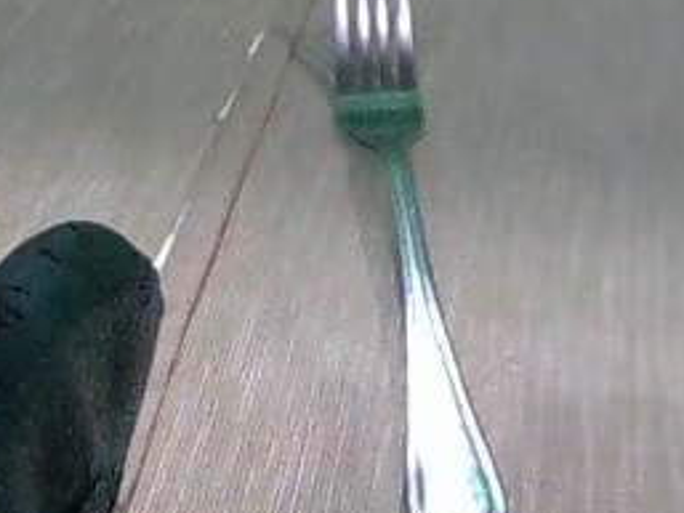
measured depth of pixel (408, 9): 335 millimetres.
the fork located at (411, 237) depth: 264 millimetres.
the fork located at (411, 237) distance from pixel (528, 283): 31 millimetres.
